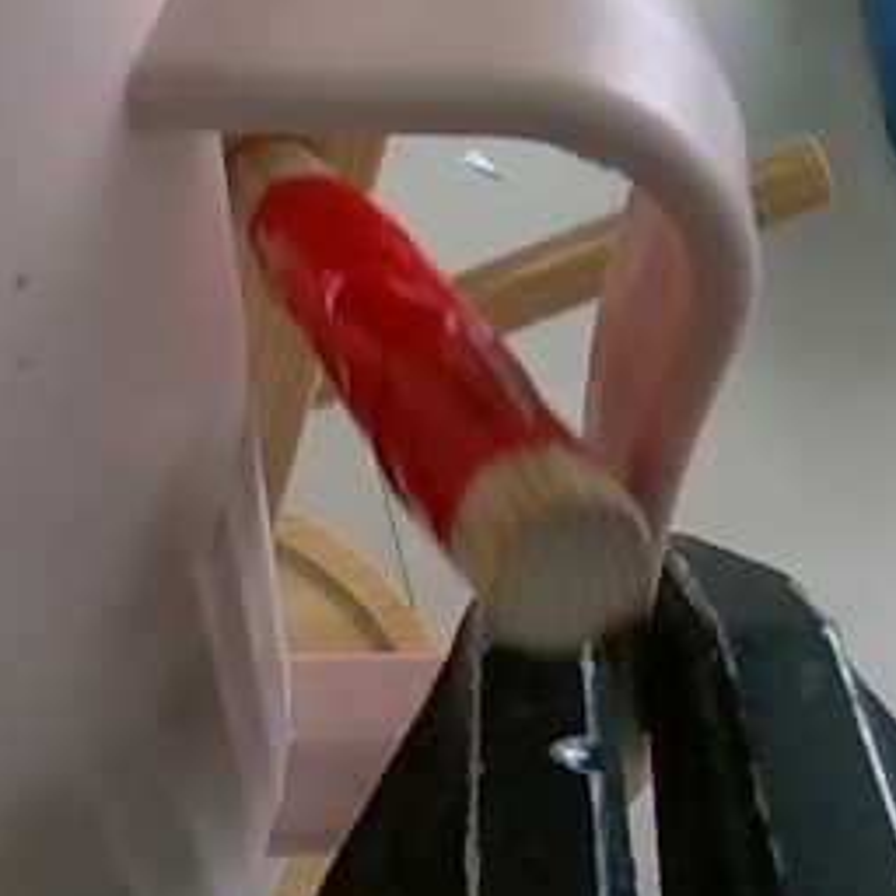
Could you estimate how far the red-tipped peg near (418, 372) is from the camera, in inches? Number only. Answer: 2.9
